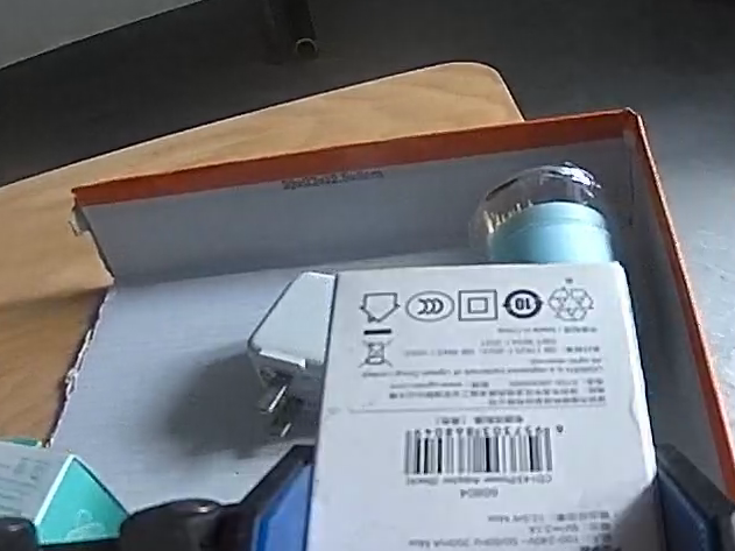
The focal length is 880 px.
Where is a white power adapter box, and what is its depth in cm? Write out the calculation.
Location: (482, 495)
Edges: (315, 473), (653, 465)
Size in the image = sqrt((653 - 315)^2 + (473 - 465)^2) = 338 px
Physical size ≈ 5.0 cm
Depth = focal length * physical size / size in the image = 880 * 5.0 / 338 = 13.0 cm
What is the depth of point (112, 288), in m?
0.35
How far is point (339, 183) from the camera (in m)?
0.32
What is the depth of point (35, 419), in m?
0.30
